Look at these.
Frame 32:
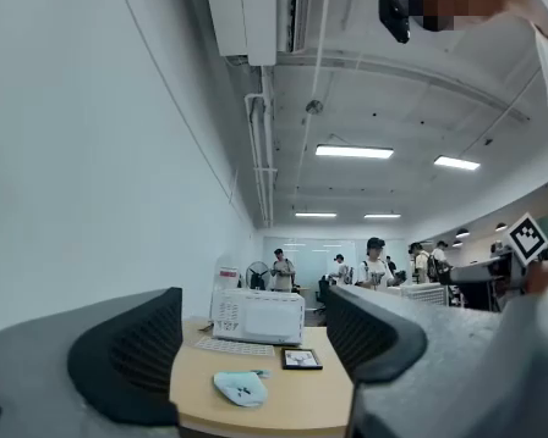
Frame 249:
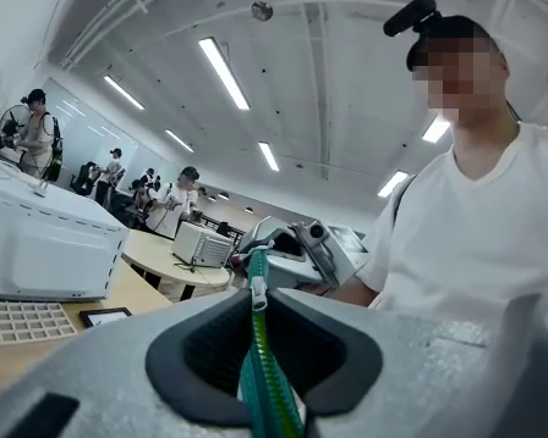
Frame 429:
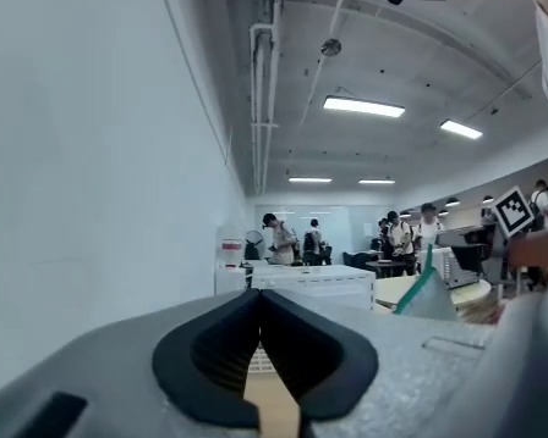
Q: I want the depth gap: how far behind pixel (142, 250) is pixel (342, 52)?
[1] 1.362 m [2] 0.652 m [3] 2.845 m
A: [1] 1.362 m
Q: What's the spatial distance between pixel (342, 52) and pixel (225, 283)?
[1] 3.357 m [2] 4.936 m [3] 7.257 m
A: [1] 3.357 m
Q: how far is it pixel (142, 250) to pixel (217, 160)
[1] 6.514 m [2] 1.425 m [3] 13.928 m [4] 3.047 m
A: [2] 1.425 m
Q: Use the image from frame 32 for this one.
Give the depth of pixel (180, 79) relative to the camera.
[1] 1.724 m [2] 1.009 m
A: [2] 1.009 m
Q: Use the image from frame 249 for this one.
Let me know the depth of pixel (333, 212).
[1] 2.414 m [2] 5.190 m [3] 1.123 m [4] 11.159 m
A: [2] 5.190 m
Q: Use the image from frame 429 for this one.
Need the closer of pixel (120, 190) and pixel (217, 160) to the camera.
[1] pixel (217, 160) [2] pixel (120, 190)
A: [2] pixel (120, 190)
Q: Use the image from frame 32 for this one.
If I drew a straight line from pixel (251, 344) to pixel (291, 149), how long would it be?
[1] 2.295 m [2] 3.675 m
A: [2] 3.675 m
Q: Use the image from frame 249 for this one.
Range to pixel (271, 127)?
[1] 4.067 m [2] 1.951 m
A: [1] 4.067 m
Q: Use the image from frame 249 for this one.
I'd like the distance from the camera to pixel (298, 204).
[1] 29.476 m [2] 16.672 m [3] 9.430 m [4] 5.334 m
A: [4] 5.334 m
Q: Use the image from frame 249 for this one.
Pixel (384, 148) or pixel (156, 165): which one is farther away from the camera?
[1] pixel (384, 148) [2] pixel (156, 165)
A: [2] pixel (156, 165)
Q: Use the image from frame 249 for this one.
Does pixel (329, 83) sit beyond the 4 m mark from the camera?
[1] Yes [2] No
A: [2] No
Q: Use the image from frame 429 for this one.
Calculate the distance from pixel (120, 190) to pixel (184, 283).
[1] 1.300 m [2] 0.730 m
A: [2] 0.730 m
